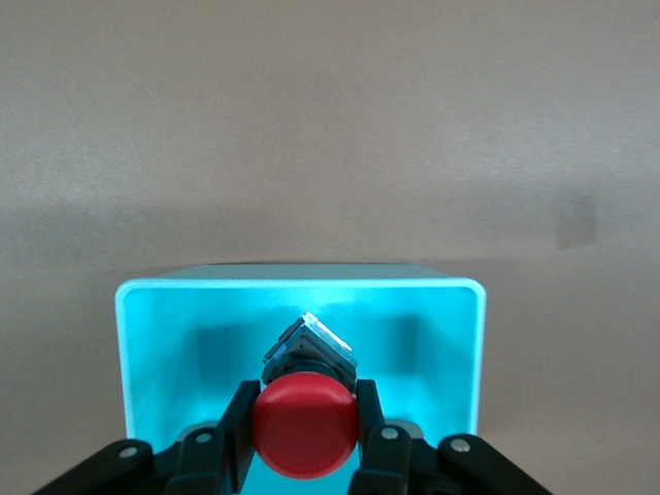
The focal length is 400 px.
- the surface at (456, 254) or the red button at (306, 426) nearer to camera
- the red button at (306, 426)
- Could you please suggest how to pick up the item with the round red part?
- Grip its sides gently, without pressing the red part
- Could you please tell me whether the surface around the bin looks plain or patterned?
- Plain, with faint smudges
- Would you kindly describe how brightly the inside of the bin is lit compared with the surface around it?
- The inside is more brightly lit
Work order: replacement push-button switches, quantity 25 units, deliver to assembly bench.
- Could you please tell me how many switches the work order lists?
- 25 units
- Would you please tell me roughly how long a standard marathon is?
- A standard marathon is about 42.2 kilometres long.
